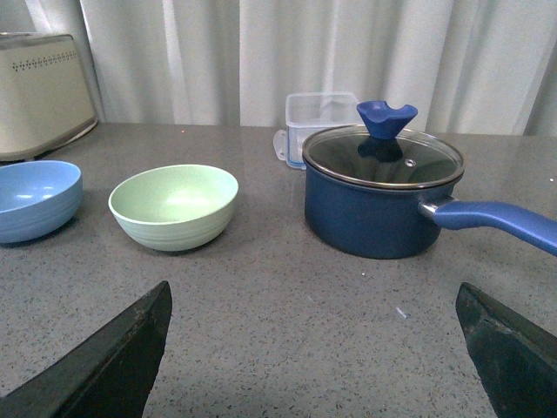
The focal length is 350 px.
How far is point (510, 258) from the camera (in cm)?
35.7
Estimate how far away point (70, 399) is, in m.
0.06
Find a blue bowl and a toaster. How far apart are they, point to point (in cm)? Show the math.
Blue bowl: pixel (50, 204), depth ≈ 36.1 cm
Toaster: pixel (47, 111), depth ≈ 59.7 cm
Offset across the image ≈ 23.4 cm
Depth offset = 59.7 - 36.1 = 23.6 cm
Straight-line distance = √(offset across the image² + depth offset²) = √(23.4² + 23.6²) = 33.2 cm
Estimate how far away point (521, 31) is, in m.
0.61
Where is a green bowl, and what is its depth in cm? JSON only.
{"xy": [172, 208], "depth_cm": 42.4}
